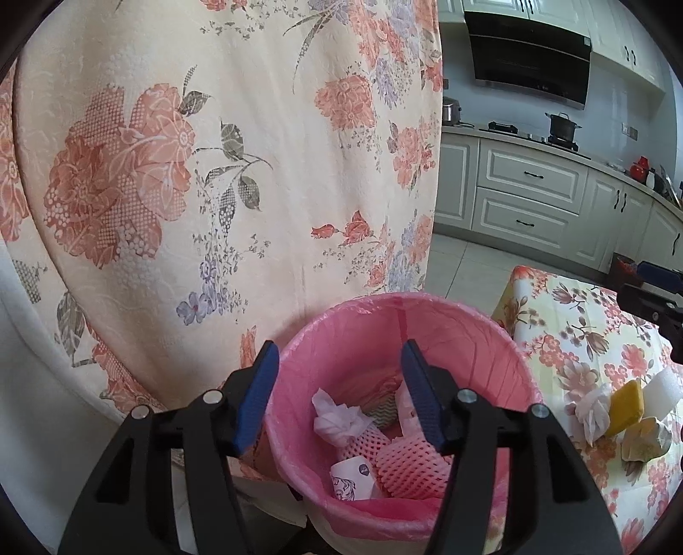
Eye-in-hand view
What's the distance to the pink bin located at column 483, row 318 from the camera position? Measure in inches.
~9.6 inches.
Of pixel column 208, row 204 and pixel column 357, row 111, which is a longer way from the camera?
Pixel column 357, row 111.
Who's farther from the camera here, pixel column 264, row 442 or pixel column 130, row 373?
Pixel column 264, row 442.
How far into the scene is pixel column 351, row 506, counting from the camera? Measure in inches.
~5.0 inches.
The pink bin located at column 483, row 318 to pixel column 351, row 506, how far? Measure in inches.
~8.4 inches.
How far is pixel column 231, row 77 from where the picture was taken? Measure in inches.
~5.4 inches.
